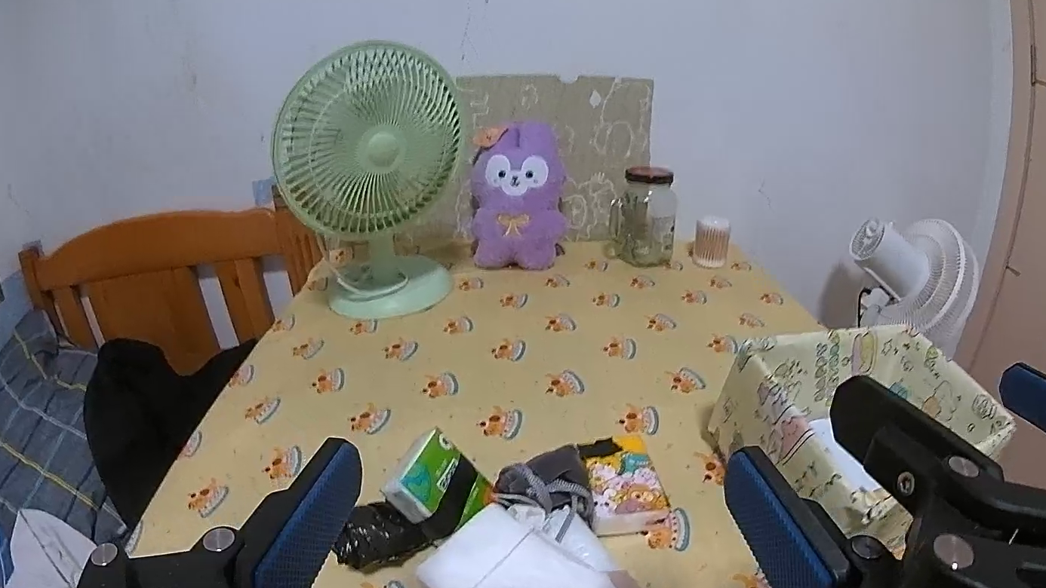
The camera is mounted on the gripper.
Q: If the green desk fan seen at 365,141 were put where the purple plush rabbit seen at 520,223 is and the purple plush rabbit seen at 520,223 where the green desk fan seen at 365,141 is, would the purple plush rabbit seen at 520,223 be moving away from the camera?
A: No.
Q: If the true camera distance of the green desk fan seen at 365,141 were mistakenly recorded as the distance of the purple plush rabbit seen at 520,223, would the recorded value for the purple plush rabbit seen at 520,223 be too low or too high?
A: Too low.
